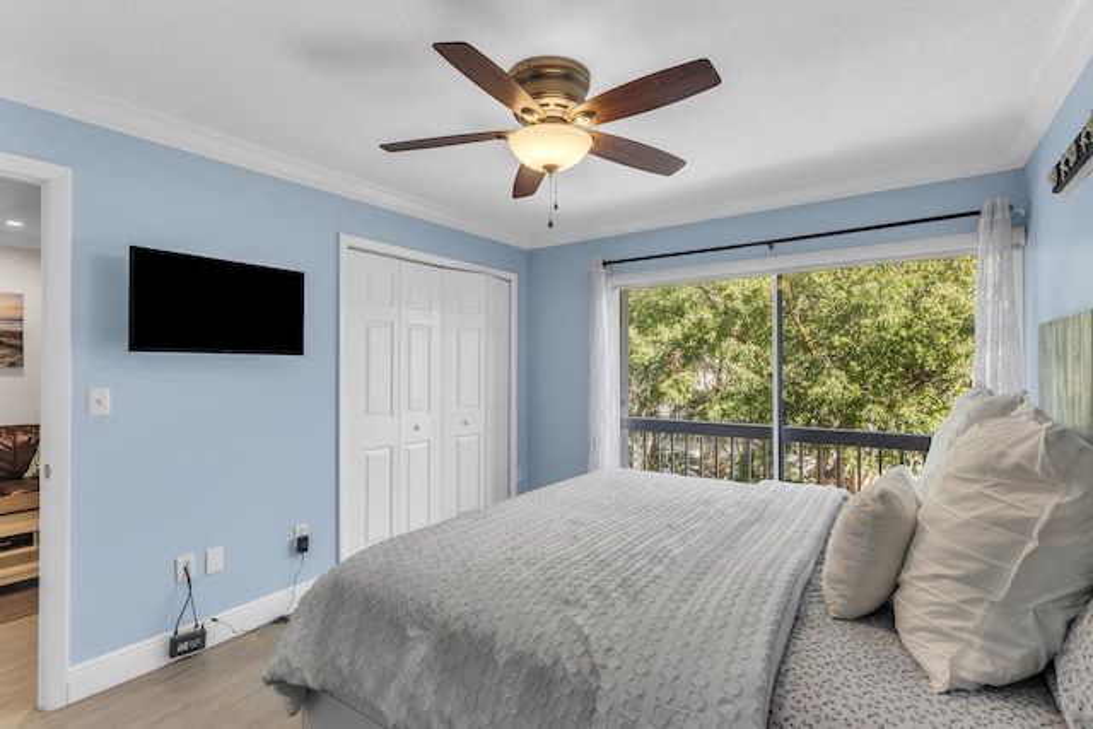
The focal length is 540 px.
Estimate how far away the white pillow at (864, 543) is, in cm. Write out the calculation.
Edge pixels: (896, 466), (845, 620)
Physical size ≈ 38.2 cm
Size in the image = √((896 − 845)² + (620 − 466)²) = 162 px
Depth = focal length × physical size / size in the image = 540 × 38.2 / 162 = 127.3 cm
